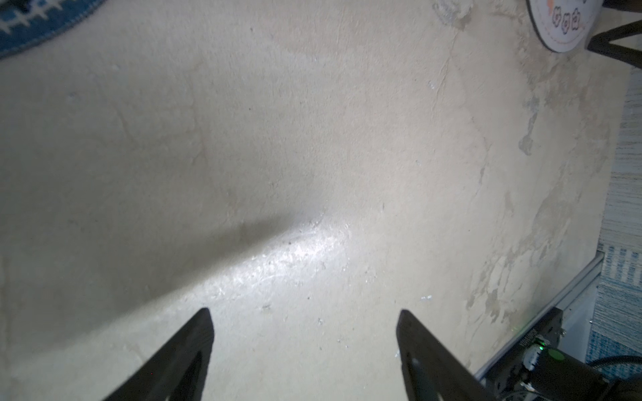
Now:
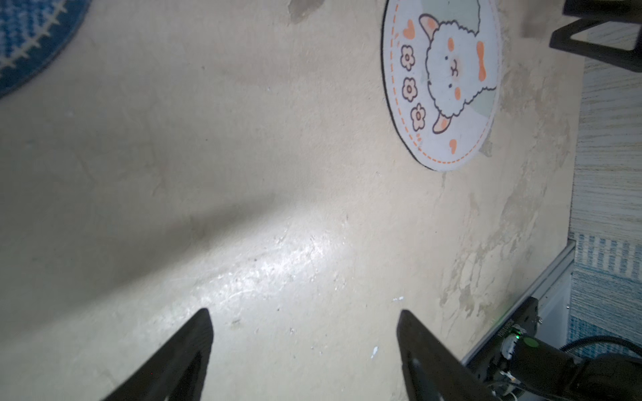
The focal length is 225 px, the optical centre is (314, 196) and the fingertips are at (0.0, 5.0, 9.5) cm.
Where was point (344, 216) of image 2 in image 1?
[380, 205]
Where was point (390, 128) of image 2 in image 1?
[433, 115]
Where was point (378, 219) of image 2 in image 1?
[413, 211]
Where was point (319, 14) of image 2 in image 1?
out of view
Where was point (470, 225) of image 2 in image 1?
[504, 226]
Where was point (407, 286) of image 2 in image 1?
[436, 285]
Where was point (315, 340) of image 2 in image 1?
[342, 333]
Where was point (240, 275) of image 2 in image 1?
[273, 258]
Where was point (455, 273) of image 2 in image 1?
[484, 275]
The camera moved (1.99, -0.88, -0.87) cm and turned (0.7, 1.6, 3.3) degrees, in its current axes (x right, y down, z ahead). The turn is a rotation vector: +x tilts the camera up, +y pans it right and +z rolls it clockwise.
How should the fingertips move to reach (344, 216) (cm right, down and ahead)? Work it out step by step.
Same point in image 1: (380, 205)
Lens distortion: small
Without the rotation = (380, 205) rotated by (-0.7, -1.6, -3.3) degrees = (374, 204)
Shift in x = 374 - 344 = 30 px
Pixels from centre = 374 - 314 = 60 px
Depth = (focal length · move right - pixels from centre · move ahead) / shift = (225 · 1.99 - 60 · (-0.87)) / 30 = (447.75 - (-52.2)) / 30 = 499.95 / 30 = 16.7 cm
Right of the camera = (x - centre x) · depth / focal length = (344 - 314) · 16.7 / 225 = 2.2 cm
Down from the camera = (y - centre y) · depth / focal length = (216 - 196) · 16.7 / 225 = 1.5 cm
Offset = (right, down, depth) - fingertips = (2.2, 1.5, 16.7) - (0.0, 5.0, 9.5) = (2.2, -3.5, 7.2) cm
Between the fingers? no
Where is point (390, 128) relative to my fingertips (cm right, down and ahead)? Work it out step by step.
Same point in image 1: (433, 115)
Lens distortion: small
Without the rotation = (433, 115) rotated by (-0.7, -1.6, -3.3) degrees = (420, 113)
Shift in x = 420 - 390 = 30 px
Pixels from centre = 420 - 314 = 106 px
Depth = (focal length · move right - pixels from centre · move ahead) / shift = (225 · 1.99 - 106 · (-0.87)) / 30 = (447.75 - (-92.22)) / 30 = 539.97 / 30 = 18.0 cm
Right of the camera ≈ 6.1 cm
Down from the camera ≈ -5.1 cm
Offset = (right, down, depth) - fingertips = (6.1, -5.1, 18.0) - (0.0, 5.0, 9.5) = (6.1, -10.1, 8.5) cm
Between the fingers? no
